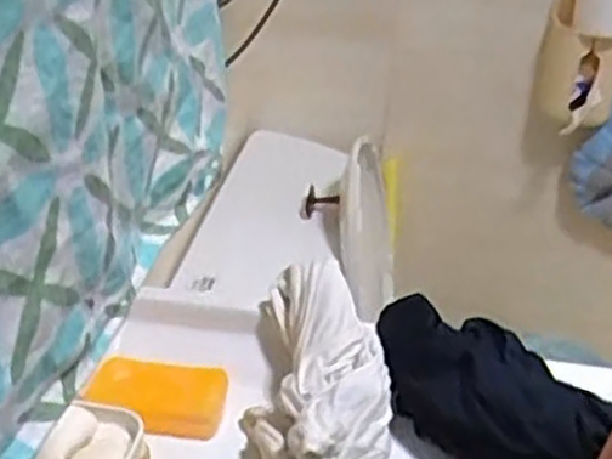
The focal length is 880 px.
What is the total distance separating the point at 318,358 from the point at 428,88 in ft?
2.928

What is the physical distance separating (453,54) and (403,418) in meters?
0.906

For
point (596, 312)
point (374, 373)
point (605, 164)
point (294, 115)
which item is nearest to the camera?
point (374, 373)

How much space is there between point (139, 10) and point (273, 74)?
98.7cm

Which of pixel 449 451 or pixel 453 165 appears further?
pixel 453 165

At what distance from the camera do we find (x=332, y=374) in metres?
0.639

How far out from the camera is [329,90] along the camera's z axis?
4.421 feet

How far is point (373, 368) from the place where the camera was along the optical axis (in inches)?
25.46

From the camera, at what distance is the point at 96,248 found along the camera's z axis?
268 millimetres

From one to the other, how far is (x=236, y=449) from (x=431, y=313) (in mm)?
183

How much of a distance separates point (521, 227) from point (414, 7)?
0.490 m

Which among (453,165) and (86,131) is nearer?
(86,131)

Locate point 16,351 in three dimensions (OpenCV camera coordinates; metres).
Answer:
(-0.076, 0.032, 0.234)

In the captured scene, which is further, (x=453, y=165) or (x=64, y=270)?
(x=453, y=165)

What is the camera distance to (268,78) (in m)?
1.260

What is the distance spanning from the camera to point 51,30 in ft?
0.758

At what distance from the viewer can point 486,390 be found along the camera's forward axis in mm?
642

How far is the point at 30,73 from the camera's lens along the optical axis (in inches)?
8.88

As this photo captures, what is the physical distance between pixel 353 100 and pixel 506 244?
0.454 metres

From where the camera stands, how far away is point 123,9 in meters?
0.277

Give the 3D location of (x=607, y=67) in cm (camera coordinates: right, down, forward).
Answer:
(46.6, -25.0, 135.4)

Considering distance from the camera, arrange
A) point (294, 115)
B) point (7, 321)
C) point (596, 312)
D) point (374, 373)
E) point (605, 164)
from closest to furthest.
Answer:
1. point (7, 321)
2. point (374, 373)
3. point (294, 115)
4. point (605, 164)
5. point (596, 312)

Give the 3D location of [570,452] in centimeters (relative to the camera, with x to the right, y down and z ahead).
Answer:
(17.6, 14.9, 58.8)
